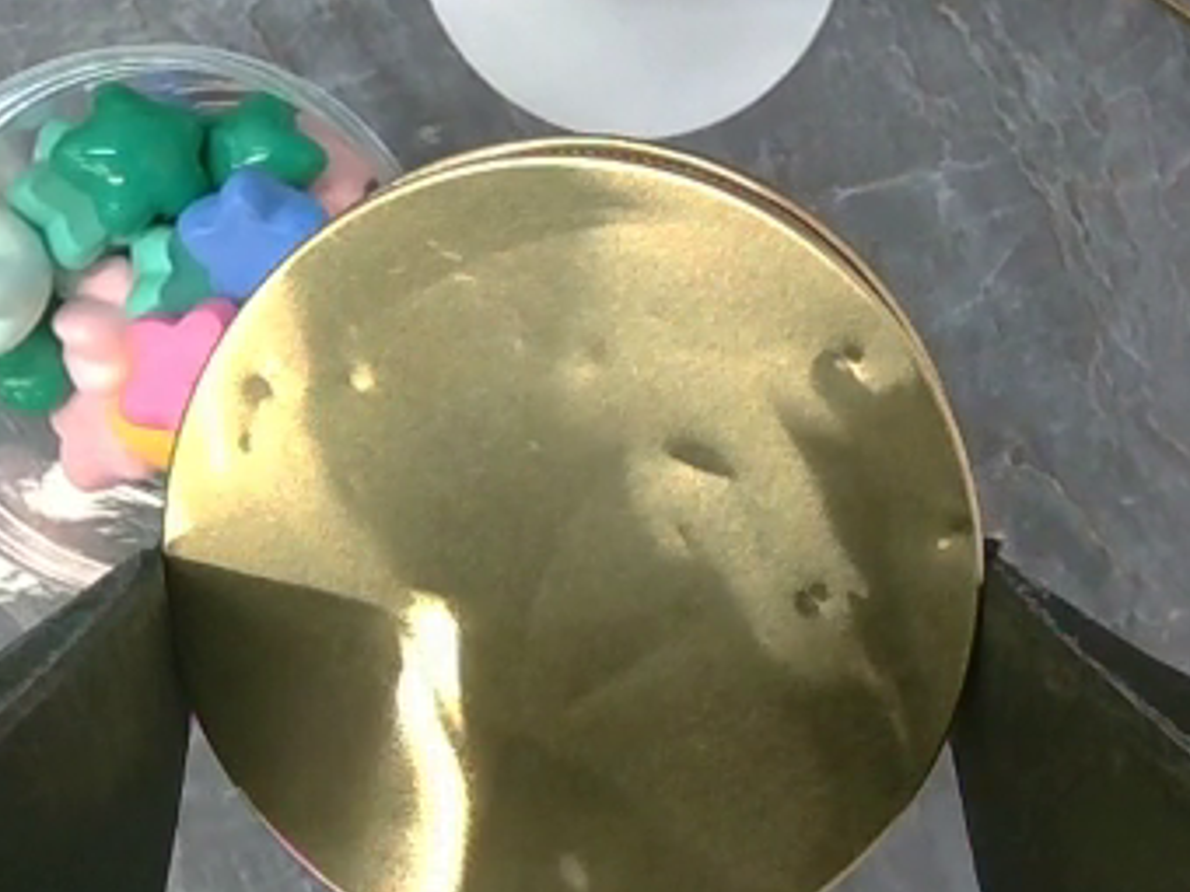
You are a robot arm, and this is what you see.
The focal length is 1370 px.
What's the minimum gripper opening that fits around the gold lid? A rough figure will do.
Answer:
Probably around 3 in.
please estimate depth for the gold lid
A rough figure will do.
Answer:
About 5 in from the camera.
